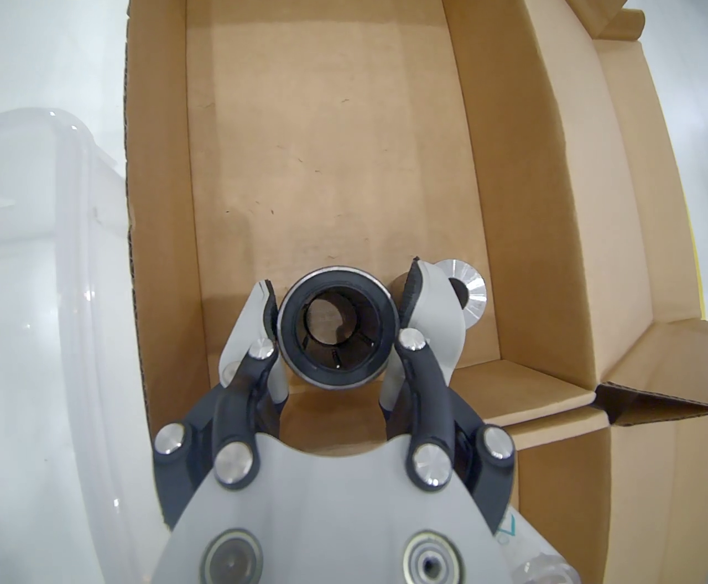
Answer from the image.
The depth of the shiny metal disc at (470, 287) is 13.6 centimetres.
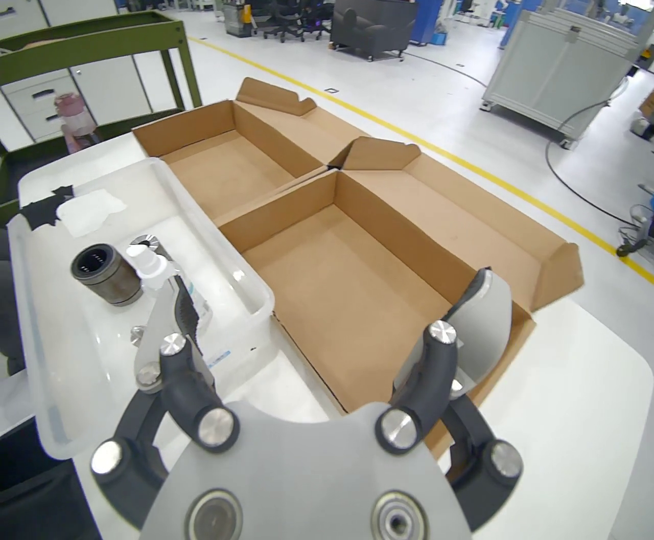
The depth of the bearing at (104, 273) is 26.6 centimetres.
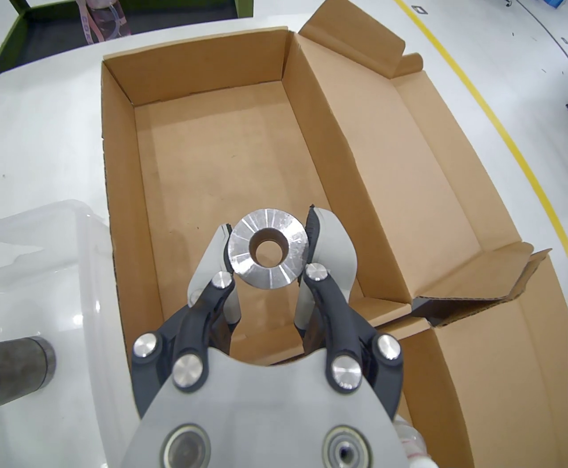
The depth of pixel (124, 248) is 16.8 centimetres.
